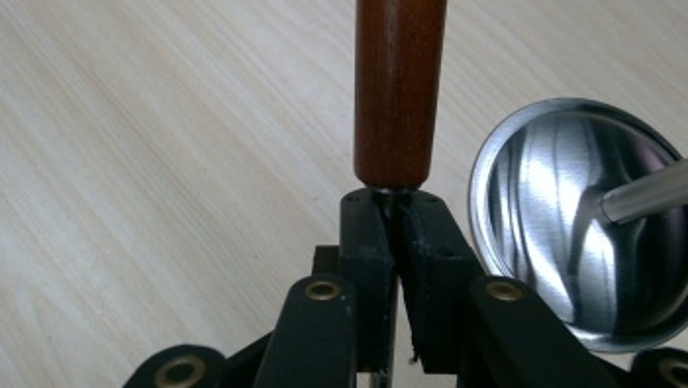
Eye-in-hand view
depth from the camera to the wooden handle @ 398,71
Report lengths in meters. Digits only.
0.083
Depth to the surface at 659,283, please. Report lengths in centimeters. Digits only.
23.0
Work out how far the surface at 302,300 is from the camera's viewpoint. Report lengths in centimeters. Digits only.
6.9
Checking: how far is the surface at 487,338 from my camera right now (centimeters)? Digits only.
6.3
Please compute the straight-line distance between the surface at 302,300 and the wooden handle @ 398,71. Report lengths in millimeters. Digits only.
47
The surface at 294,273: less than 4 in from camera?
Nope.
